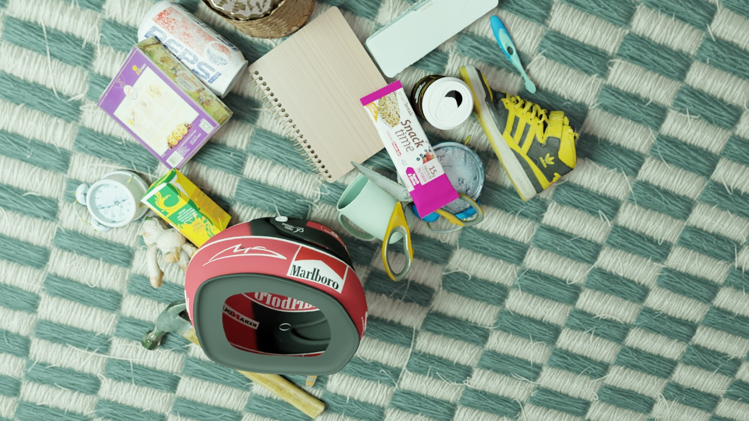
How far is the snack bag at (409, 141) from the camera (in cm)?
78.9
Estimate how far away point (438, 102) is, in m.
0.75
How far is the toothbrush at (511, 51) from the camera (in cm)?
83.0
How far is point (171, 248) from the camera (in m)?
0.80
